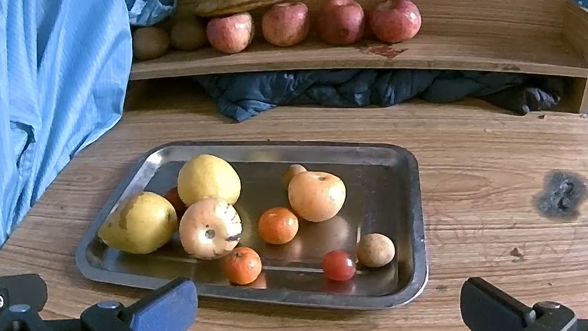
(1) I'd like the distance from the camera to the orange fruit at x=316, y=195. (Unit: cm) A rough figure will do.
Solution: Roughly 34 centimeters
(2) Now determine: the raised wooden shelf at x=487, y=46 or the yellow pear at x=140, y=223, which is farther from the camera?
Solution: The raised wooden shelf
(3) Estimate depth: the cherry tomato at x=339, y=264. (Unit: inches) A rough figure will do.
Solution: Roughly 12 inches
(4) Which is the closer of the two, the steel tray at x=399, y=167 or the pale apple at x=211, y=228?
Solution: The pale apple
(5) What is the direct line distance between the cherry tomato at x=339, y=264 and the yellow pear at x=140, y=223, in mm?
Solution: Roughly 165 millimeters
